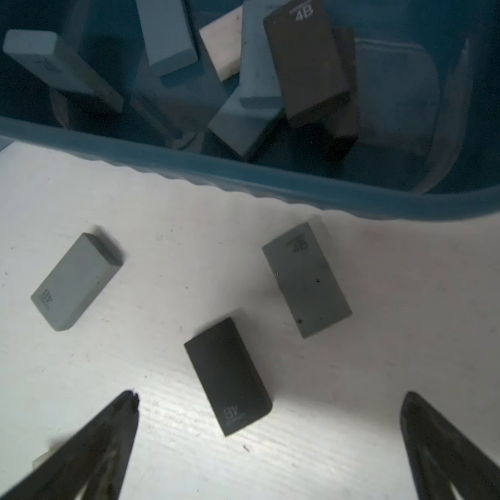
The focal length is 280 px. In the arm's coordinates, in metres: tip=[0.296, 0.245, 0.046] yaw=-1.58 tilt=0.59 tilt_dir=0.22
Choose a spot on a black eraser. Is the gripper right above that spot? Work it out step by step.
Black eraser: pixel (226, 372)
Spot straight below the gripper: (278, 370)
Offset right in the picture: about -0.023 m
Offset up in the picture: about 0.001 m
Picture right, in the arm's axes = (cos(yaw), sin(yaw)) = (cos(-1.58), sin(-1.58)) = (-0.009, -1.000)
Picture up, in the arm's axes = (-sin(yaw), cos(yaw)) = (1.000, -0.009)
Move = offset right * picture right + offset up * picture up = -0.023 * (-0.009, -1.000) + 0.001 * (1.000, -0.009) = (0.001, 0.023) m
New position = tip + move = (0.296, 0.245) + (0.001, 0.023) = (0.297, 0.268) m
Length of the move = sqrt(0.001^2 + 0.023^2) = 0.023 m
Lined up (within 0.02 m)? 0.023 >= 0.02, so no
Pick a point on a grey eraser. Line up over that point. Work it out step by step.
Grey eraser: pixel (87, 266)
Spot straight below the gripper: (278, 370)
Offset right in the picture: about -0.099 m
Offset up in the picture: about 0.047 m
Picture right, in the arm's axes = (cos(yaw), sin(yaw)) = (cos(-1.58), sin(-1.58)) = (-0.009, -1.000)
Picture up, in the arm's axes = (-sin(yaw), cos(yaw)) = (1.000, -0.009)
Move = offset right * picture right + offset up * picture up = -0.099 * (-0.009, -1.000) + 0.047 * (1.000, -0.009) = (0.048, 0.099) m
New position = tip + move = (0.296, 0.245) + (0.048, 0.099) = (0.344, 0.344) m
Length of the move = sqrt(0.048^2 + 0.099^2) = 0.110 m
Lined up before moving (within 0.02 m)? 0.110 >= 0.02, so no
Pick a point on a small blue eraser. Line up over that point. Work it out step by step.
Small blue eraser: pixel (168, 18)
Spot straight below the gripper: (278, 370)
Offset right in the picture: about -0.057 m
Offset up in the picture: about 0.169 m
Picture right, in the arm's axes = (cos(yaw), sin(yaw)) = (cos(-1.58), sin(-1.58)) = (-0.009, -1.000)
Picture up, in the arm's axes = (-sin(yaw), cos(yaw)) = (1.000, -0.009)
Move = offset right * picture right + offset up * picture up = -0.057 * (-0.009, -1.000) + 0.169 * (1.000, -0.009) = (0.170, 0.055) m
New position = tip + move = (0.296, 0.245) + (0.170, 0.055) = (0.466, 0.300) m
Length of the move = sqrt(0.170^2 + 0.055^2) = 0.179 m
Lined up before moving (within 0.02 m)? 0.179 >= 0.02, so no
